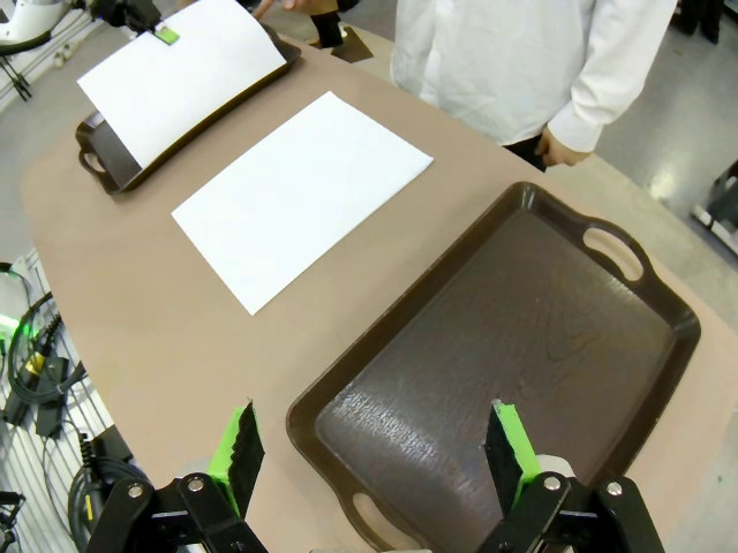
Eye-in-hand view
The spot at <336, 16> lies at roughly 70.6 in from the camera.
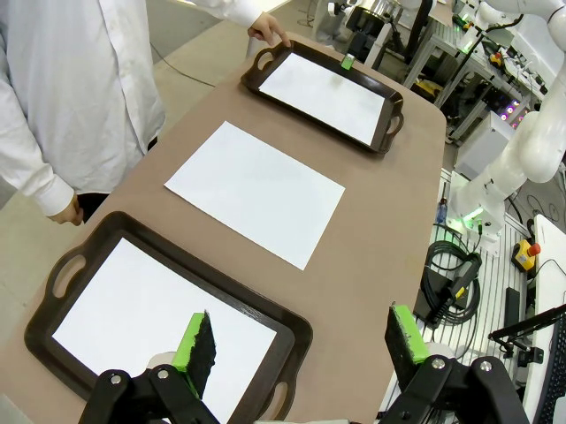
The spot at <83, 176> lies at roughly 23.2 in from the camera.
